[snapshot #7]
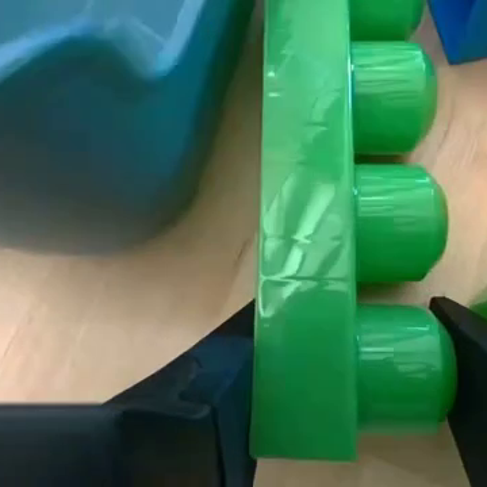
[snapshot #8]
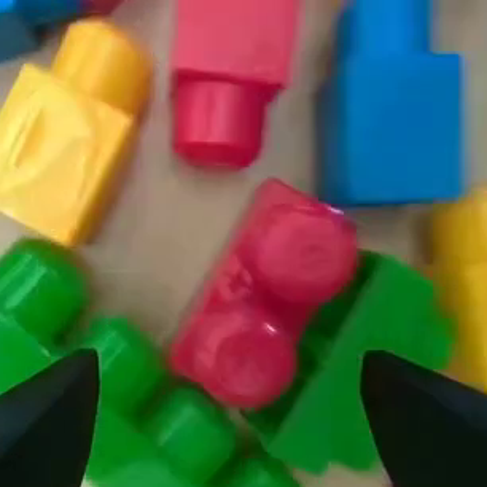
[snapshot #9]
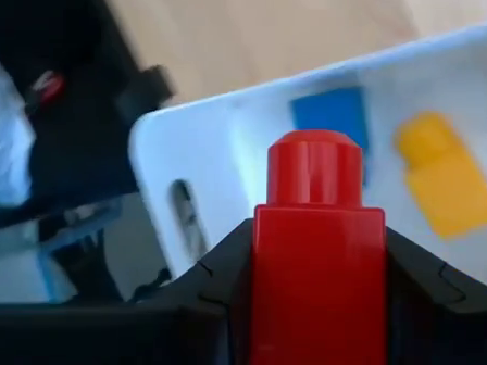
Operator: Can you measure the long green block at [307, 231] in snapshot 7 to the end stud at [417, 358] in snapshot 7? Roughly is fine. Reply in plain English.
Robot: Estimated: 3 cm.
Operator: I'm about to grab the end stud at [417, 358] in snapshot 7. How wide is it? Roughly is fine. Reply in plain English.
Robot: I'd put it at 2 cm.
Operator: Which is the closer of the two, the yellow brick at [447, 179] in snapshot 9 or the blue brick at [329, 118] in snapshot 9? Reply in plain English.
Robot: Pretty sure it's the yellow brick.
